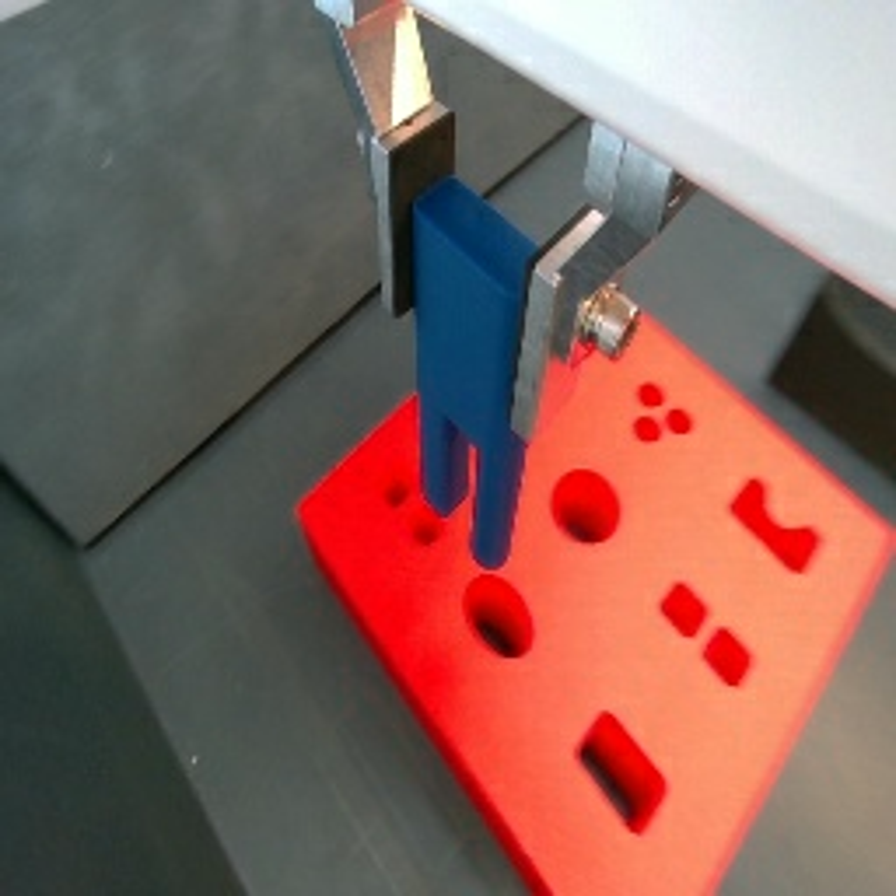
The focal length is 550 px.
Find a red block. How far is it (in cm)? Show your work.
Location: (680, 589)
Opposite edges: (432, 731), (825, 469)
Size in the image = √((825 - 432)² + (731 - 469)²) = 472 px
Real size ≈ 24.4 cm
Depth = focal length × real size / size in the image = 550 × 24.4 / 472 = 28.4 cm
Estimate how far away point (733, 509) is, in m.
0.320
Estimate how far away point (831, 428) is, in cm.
37.5
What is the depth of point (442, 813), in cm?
27.9
